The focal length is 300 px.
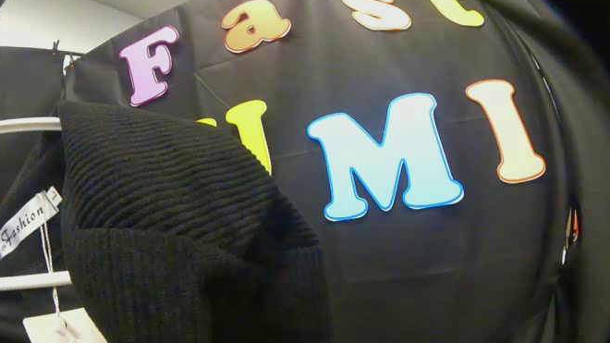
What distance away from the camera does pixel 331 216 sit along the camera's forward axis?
31.39 inches

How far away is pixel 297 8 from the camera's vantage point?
902mm

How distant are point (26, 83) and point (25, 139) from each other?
343 millimetres

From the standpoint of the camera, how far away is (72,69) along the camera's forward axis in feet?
3.313

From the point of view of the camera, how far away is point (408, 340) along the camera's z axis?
2.184 feet

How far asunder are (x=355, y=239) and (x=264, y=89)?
1.868ft

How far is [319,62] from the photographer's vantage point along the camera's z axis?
2.836 ft

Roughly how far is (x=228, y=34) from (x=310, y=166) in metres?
0.619

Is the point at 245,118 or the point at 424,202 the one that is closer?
the point at 424,202

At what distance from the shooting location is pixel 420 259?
705 mm

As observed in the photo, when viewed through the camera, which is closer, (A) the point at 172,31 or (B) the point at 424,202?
(B) the point at 424,202

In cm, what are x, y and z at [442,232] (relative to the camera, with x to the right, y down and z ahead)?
(36.8, 15.0, 69.8)

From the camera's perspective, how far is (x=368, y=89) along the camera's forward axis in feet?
2.663

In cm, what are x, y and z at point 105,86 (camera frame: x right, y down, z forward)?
(-75.6, -44.0, 96.7)

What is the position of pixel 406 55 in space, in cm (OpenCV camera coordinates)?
(33.0, -38.7, 78.6)

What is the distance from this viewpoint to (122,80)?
976mm

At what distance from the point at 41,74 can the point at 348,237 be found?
1526 mm

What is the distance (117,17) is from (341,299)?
9.915ft

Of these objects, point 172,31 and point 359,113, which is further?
point 172,31

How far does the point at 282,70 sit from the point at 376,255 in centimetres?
66.3

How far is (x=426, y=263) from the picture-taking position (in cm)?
69.8
